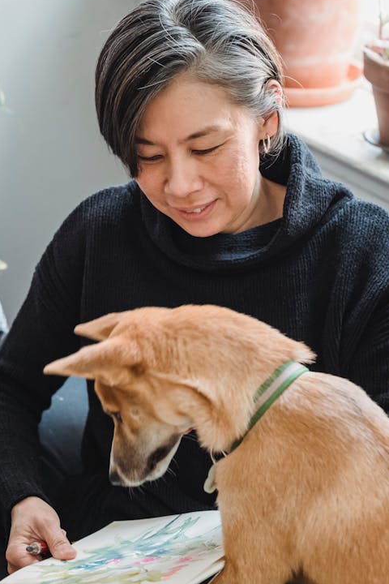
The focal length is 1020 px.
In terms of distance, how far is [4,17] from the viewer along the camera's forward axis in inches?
102

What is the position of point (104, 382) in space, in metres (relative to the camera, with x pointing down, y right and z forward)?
(0.10, -0.10, 1.14)

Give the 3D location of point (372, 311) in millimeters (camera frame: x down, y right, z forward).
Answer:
(27, 254, 1462)

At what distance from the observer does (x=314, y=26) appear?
2397 millimetres

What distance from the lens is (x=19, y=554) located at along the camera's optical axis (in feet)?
4.62

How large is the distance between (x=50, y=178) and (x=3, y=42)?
0.42m

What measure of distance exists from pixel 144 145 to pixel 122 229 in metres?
0.22

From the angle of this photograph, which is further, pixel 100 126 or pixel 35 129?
pixel 35 129

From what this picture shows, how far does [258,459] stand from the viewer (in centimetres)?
117

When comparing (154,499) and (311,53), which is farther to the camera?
(311,53)

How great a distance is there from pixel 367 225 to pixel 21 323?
587 mm

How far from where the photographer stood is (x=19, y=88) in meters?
2.70

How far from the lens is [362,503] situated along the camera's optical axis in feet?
3.84

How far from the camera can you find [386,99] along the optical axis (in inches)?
85.4

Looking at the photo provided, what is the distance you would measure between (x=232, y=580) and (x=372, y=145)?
133 cm

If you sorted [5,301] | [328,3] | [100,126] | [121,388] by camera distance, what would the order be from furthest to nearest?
[5,301], [328,3], [100,126], [121,388]

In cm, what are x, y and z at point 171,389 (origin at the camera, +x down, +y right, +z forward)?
(11, -3, 115)

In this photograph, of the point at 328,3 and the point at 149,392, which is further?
the point at 328,3

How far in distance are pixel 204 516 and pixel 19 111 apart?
1.65 meters

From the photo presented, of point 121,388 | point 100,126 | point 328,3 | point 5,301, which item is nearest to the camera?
point 121,388

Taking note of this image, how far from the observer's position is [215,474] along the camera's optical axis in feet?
3.96

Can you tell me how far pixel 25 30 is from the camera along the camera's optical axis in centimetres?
265

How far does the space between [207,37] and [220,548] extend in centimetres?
69
